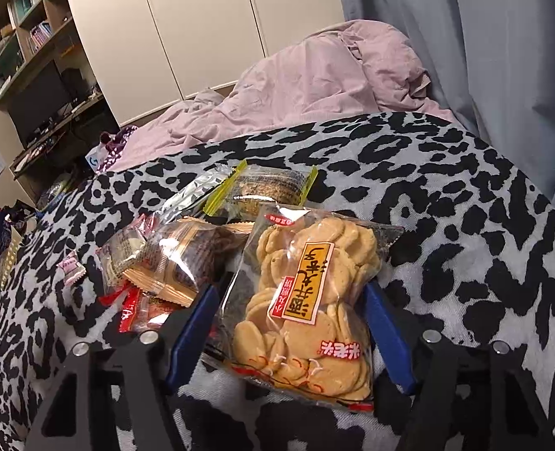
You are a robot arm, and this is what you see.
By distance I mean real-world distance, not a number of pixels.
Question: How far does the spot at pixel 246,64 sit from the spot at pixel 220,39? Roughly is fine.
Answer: Approximately 177 mm

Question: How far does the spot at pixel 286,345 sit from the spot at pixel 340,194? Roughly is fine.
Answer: Approximately 122 mm

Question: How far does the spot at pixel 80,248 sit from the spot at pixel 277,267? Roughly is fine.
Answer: Approximately 239 mm

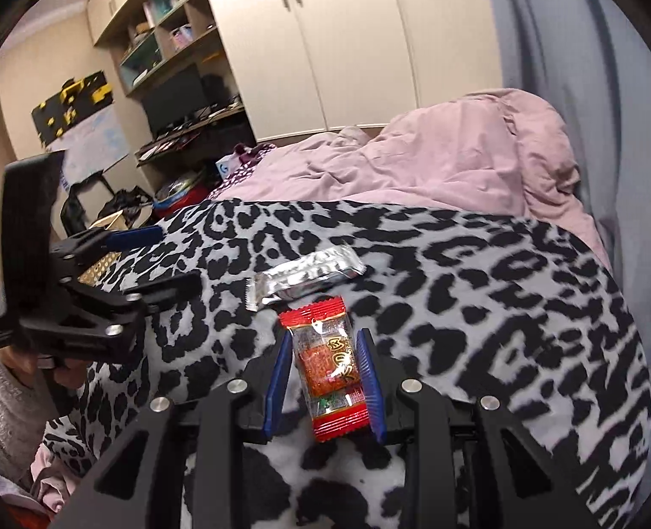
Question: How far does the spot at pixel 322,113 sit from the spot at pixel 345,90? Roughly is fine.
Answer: Approximately 172 mm

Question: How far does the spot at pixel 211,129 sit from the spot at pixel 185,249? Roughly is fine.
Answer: Approximately 1600 mm

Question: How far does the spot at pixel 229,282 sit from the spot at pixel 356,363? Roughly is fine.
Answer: Approximately 161 mm

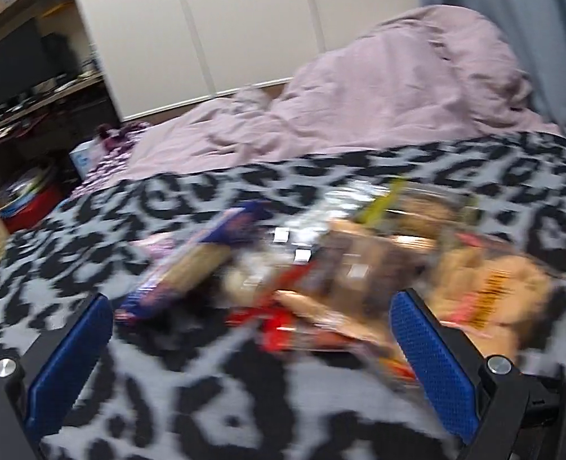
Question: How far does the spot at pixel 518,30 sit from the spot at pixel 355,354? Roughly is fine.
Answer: Approximately 819 mm

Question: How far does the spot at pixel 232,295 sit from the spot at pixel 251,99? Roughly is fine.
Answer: Approximately 973 mm

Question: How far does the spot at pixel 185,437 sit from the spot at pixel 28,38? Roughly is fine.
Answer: Approximately 1980 mm

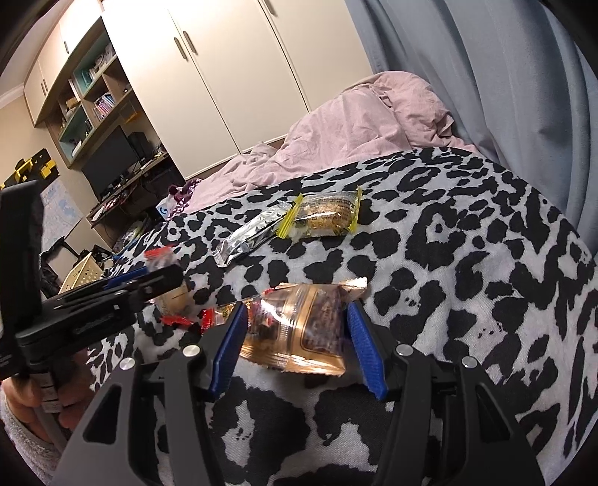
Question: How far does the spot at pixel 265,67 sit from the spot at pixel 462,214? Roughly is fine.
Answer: Approximately 1170 mm

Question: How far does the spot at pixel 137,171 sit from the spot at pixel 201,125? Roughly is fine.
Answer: Approximately 766 mm

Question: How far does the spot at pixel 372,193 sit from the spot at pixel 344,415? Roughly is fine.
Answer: Approximately 197 mm

